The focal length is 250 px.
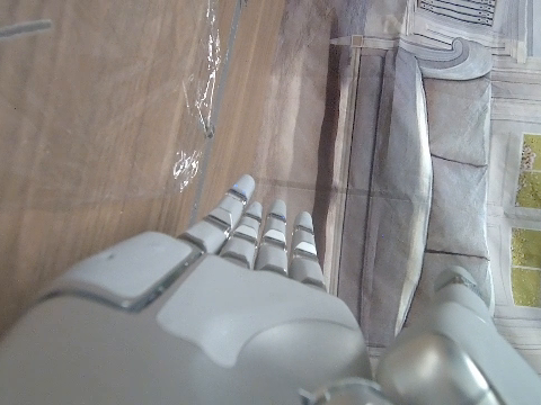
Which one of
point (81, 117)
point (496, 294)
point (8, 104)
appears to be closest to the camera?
point (8, 104)

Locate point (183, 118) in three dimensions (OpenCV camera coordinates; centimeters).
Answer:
(-7.4, -6.7, 22.7)

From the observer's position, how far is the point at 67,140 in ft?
0.412

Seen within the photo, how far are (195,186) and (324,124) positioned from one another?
14.30 inches

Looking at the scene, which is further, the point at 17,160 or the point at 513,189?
the point at 513,189

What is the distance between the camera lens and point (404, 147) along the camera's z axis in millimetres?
500

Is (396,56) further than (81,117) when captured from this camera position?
Yes

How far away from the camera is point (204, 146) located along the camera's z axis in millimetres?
283

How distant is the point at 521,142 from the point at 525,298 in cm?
31.1

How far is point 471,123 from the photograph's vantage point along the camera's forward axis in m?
0.526

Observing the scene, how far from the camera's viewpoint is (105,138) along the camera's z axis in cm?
14.7

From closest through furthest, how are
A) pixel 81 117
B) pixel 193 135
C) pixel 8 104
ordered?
1. pixel 8 104
2. pixel 81 117
3. pixel 193 135

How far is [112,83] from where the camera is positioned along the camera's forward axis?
14.5 cm

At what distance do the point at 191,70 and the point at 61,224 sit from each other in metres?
0.154

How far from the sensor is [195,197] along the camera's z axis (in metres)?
0.286

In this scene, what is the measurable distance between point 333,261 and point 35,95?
49.1 cm

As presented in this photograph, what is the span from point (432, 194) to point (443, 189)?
0.029 metres

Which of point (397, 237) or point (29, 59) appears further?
point (397, 237)

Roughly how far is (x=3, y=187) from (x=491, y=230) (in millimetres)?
705

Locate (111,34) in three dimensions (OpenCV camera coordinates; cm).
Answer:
(-8.1, -8.0, 13.9)

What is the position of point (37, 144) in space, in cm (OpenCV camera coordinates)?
(-9.5, -2.2, 11.3)

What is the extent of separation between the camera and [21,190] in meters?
0.110

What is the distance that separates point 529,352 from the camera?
1.484 ft
